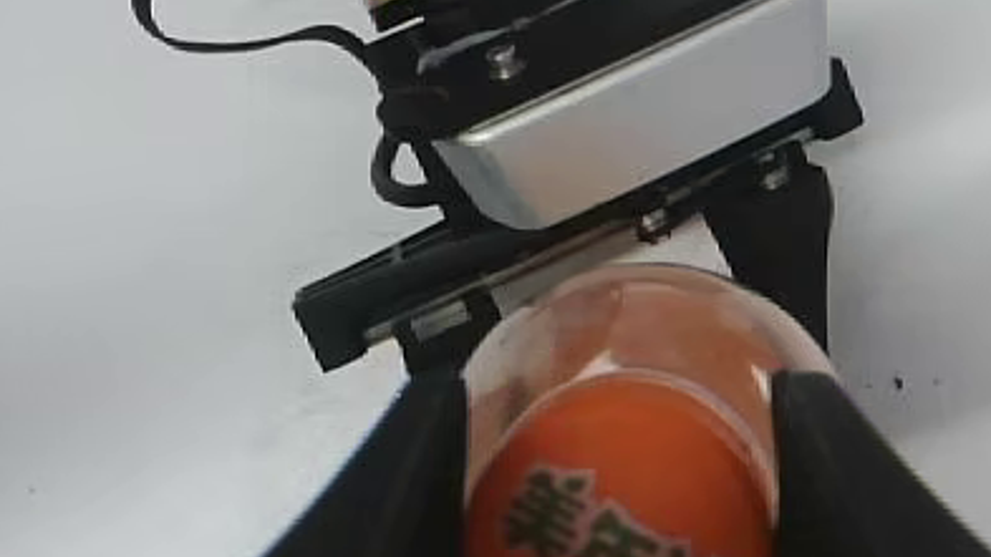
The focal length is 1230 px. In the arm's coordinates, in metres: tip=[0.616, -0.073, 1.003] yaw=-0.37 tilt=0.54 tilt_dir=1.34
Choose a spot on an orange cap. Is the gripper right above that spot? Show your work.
Orange cap: at (616, 533)
Spot straight below the gripper: (623, 479)
Error right in the picture ≈ 0.000 m
Error up in the picture ≈ -0.003 m
Picture right, in the arm's axes = (cos(yaw), sin(yaw)) = (cos(-0.37), sin(-0.37)) = (0.932, -0.362)
Picture up, in the arm's axes = (-sin(yaw), cos(yaw)) = (0.362, 0.932)
Move = error right × picture right + error up × picture up = 0.000 × (0.932, -0.362) + (-0.003) × (0.362, 0.932) = (-0.001, -0.003) m
New position = tip + move = (0.616, -0.073) + (-0.001, -0.003) = (0.615, -0.076) m
Distance to move = √((-0.001)² + (-0.003)²) = 0.003 m
Lined up (within 0.02 m)? 0.003 < 0.02, so yes
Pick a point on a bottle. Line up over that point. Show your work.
Bottle: at (621, 444)
Spot straight below the gripper: (623, 479)
Error right in the picture ≈ 0.000 m
Error up in the picture ≈ 0.004 m
Picture right, in the arm's axes = (cos(yaw), sin(yaw)) = (cos(-0.37), sin(-0.37)) = (0.932, -0.362)
Picture up, in the arm's axes = (-sin(yaw), cos(yaw)) = (0.362, 0.932)
Move = error right × picture right + error up × picture up = 0.000 × (0.932, -0.362) + 0.004 × (0.362, 0.932) = (0.001, 0.004) m
New position = tip + move = (0.616, -0.073) + (0.001, 0.004) = (0.617, -0.069) m
Distance to move = √(0.001² + 0.004²) = 0.004 m
Already lined up (within 0.02 m)? 0.004 < 0.02, so yes
